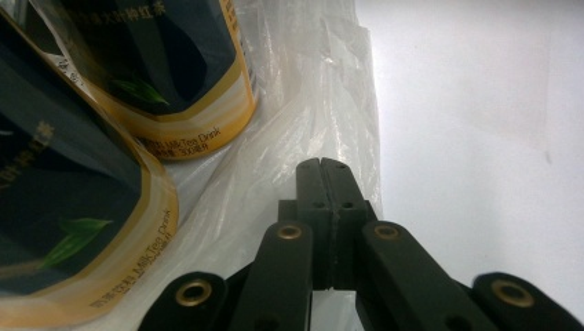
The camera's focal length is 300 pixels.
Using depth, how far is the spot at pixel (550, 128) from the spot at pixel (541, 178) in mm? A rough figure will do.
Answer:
27 mm
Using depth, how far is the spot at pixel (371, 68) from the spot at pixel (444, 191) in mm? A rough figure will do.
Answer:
67 mm
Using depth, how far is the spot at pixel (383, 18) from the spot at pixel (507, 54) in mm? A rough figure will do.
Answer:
66 mm
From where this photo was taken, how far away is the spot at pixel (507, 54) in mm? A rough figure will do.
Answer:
151 mm
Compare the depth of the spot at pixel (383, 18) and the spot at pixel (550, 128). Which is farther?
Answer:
The spot at pixel (383, 18)
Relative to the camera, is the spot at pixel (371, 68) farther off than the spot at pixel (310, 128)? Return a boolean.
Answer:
True
